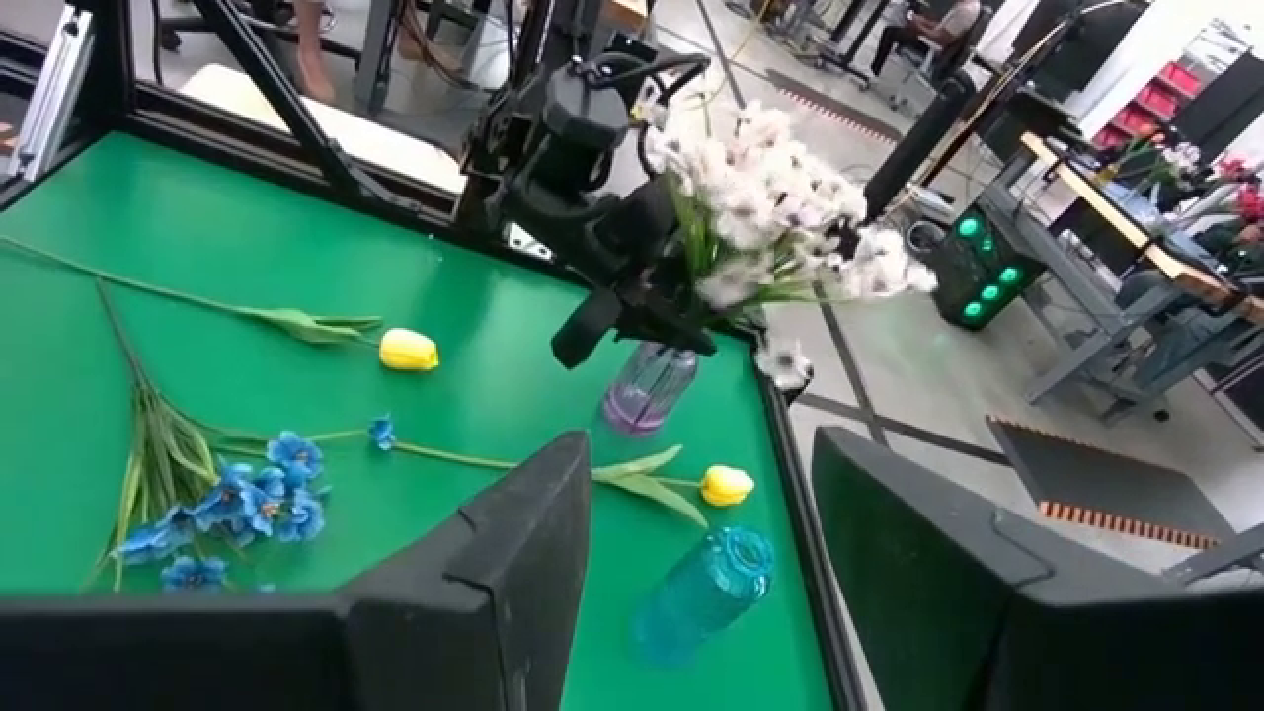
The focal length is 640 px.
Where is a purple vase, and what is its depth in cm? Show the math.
Position in the image: (648, 386)
Opposite edges: (620, 367), (674, 404)
Size in pixels = √((674 - 620)² + (404 - 367)²) = 65 px
Actual size ≈ 6.1 cm
Depth = focal length · actual size / size in pixels = 640 · 6.1 / 65 = 60.1 cm
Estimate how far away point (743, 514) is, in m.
0.62
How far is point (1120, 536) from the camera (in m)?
2.54
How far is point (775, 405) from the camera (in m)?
0.75
